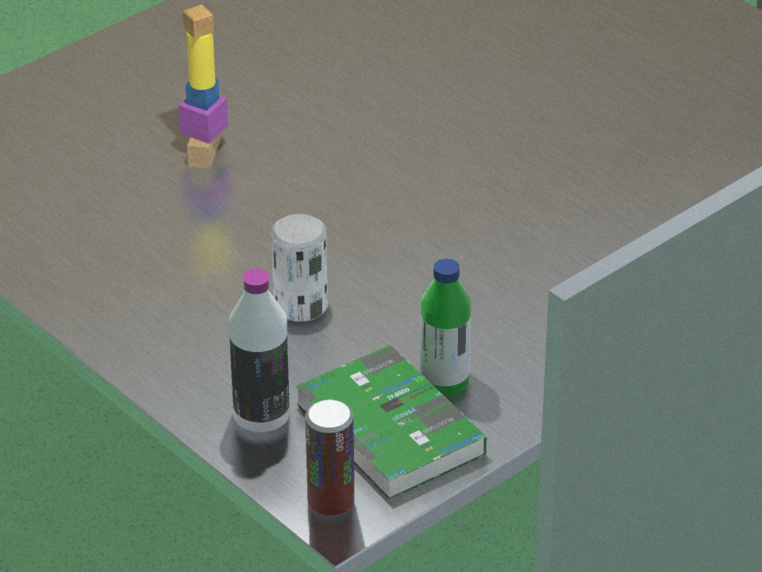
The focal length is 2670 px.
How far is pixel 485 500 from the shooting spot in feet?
12.773

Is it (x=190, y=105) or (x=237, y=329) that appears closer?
(x=237, y=329)

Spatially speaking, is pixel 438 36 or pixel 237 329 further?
pixel 438 36

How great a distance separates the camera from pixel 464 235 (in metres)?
3.391

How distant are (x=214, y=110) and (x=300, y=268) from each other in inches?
14.31

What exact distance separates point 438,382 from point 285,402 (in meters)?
0.185

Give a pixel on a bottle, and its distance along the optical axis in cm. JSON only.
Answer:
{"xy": [259, 357], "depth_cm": 303.0}

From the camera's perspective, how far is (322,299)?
127.89 inches

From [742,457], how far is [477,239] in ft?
2.443

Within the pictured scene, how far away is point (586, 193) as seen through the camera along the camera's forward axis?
346.0 centimetres

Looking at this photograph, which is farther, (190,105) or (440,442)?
(190,105)

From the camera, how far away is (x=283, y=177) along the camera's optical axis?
3.488 meters

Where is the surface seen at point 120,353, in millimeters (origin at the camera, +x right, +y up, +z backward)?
(-314, -81, -3213)

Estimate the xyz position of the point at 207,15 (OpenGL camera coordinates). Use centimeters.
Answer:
(-22.0, 34.3, -338.7)

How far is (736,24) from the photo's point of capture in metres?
3.769

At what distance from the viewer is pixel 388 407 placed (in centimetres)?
309.1

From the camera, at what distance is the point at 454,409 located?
308.9cm

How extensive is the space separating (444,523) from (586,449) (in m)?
1.366
